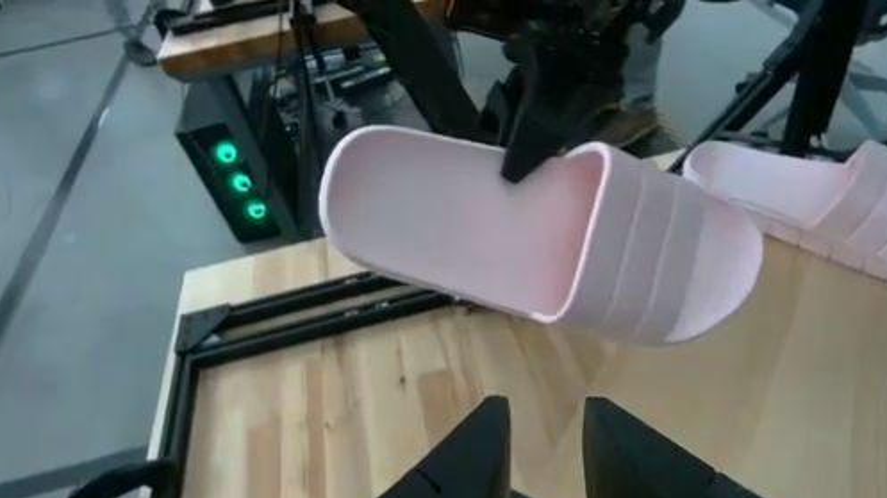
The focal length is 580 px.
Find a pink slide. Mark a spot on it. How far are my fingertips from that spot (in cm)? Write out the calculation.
Where the fingertips would meet: at (557, 427), depth ≈ 11.0 cm
Pink slide: at (870, 211), depth ≈ 41.7 cm
Ahead = object depth − fingertip depth = 41.7 − 11.0 = 30.7 cm
Right of the fingertips ≈ 25.6 cm
Down from the fingertips ≈ -10.3 cm
Distance = √(ahead² + right² + down²) = √(30.7² + 25.6² + (-10.3)²) = 41.3 cm
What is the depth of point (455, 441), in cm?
8.3
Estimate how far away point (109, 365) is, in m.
1.925
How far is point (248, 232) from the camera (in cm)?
215.1
